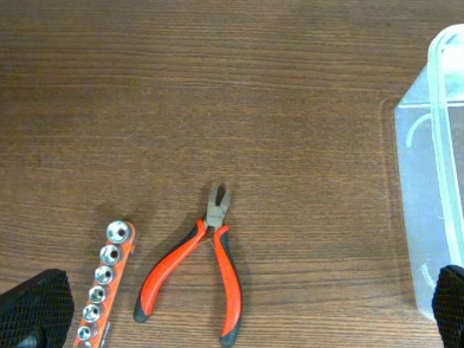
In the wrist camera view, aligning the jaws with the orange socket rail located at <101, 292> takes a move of 4.2 in left and 5.2 in down.
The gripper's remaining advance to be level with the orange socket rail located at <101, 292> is 4.9 in.
